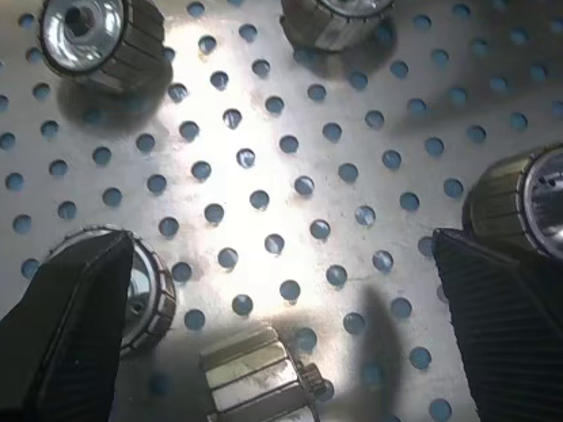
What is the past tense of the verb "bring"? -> Brought
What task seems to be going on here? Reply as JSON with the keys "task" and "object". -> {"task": "picking up or sorting parts", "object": "grooved metal part"}
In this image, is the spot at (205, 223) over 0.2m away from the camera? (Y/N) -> N.
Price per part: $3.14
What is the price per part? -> $3.14
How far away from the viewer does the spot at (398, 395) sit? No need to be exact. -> 0.16m.
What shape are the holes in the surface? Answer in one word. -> Round
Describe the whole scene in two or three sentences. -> Several shiny metal parts with grooved sides are spread out on a silver metal surface full of holes. Two dark gripper fingers reach in from the lower left and the right. Light reflects brightly off the middle of the surface.
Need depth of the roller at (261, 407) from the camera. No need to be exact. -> 0.12m.
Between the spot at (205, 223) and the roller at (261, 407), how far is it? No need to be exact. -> 0.06m.
